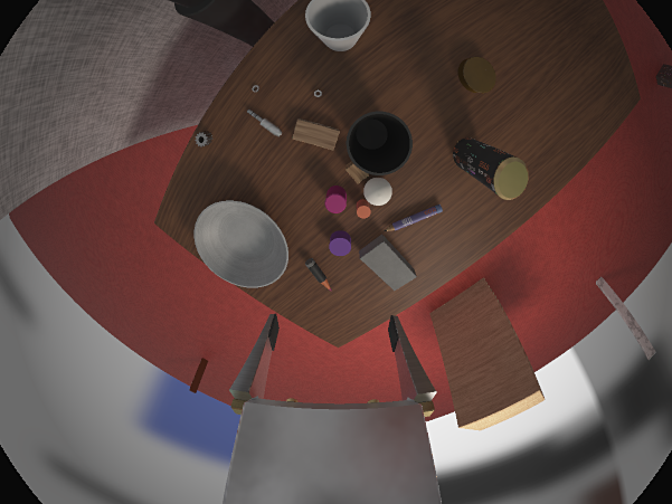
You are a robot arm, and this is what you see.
Is the cylinder at (336, 199) farther from the camera than the cap at (340, 243), or is it the other way around? Format: JSON
Answer:
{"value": "cap"}
Tell me how far into the scene the ball at (378, 191) sits, measured from the camera. In inches, please. A rough figure will do. Format: JSON
Answer:
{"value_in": 13}
Determine whether the can at (492, 168) is located at a distance greater than 4.3 inches from the camera. Format: JSON
Answer:
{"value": true}
Depth of the block at (356, 172) from the viewer? In inches, please. A rough figure will do. Format: JSON
Answer:
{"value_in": 13}
In terms of depth, which comes first from the camera: the surface at (217, 216) or the cup at (379, 143)? Format: JSON
Answer:
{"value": "cup at (379, 143)"}
Is it the surface at (310, 93) or the surface at (161, 263) that's farther from the camera? Format: JSON
Answer:
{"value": "surface at (161, 263)"}
Work out how far the surface at (171, 286) is from the camera's viewpoint. In inches, please. A rough figure will do. Format: JSON
Answer:
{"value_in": 70}
Depth to the surface at (136, 298), please. In inches, please. A rough figure will do. Format: JSON
Answer:
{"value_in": 77}
